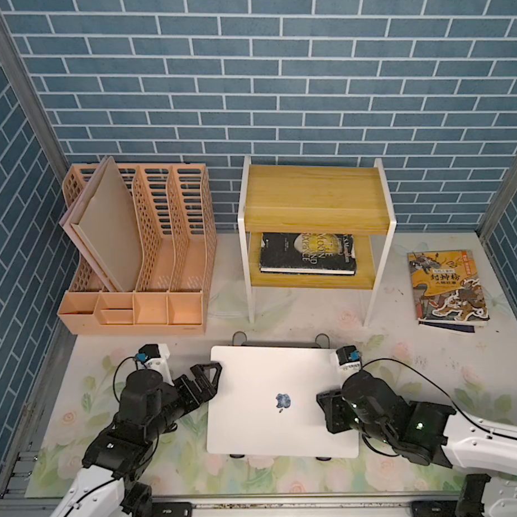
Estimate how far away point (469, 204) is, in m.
1.19
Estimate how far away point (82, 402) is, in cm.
90.5
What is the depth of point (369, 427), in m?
0.67
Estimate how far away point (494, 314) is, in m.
1.06
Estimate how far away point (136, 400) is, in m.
0.61
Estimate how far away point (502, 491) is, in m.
0.62
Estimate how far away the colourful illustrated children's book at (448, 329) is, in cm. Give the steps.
Endpoints: (421, 325), (475, 333)
Real size ≈ 13.1 cm
Size in the image = sqrt((475 - 421)^2 + (333 - 325)^2) = 55 px
Focal length ≈ 410 px
Depth = focal length * real size / size in the image = 410 * 13.1 / 55 = 97.7 cm
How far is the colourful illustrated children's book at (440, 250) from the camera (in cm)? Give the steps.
Endpoints: (407, 252), (472, 249)
Real size ≈ 17.4 cm
Size in the image = sqrt((472 - 407)^2 + (252 - 249)^2) = 65 px
Depth = focal length * real size / size in the image = 410 * 17.4 / 65 = 109.8 cm
